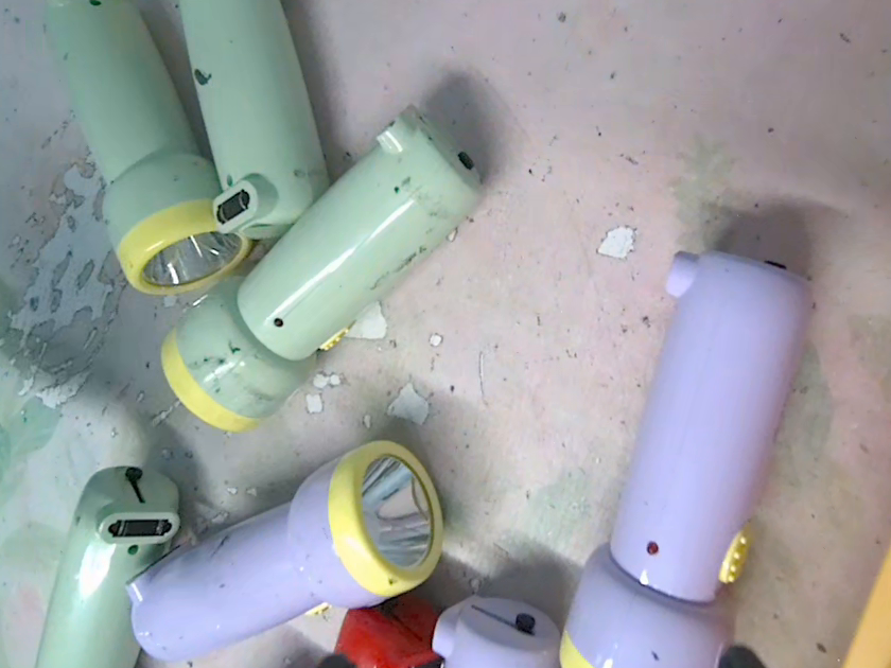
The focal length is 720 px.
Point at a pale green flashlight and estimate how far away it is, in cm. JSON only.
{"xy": [244, 344], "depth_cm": 23.9}
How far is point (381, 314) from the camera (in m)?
0.268
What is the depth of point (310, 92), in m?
0.280
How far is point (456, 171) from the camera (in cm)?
22.6
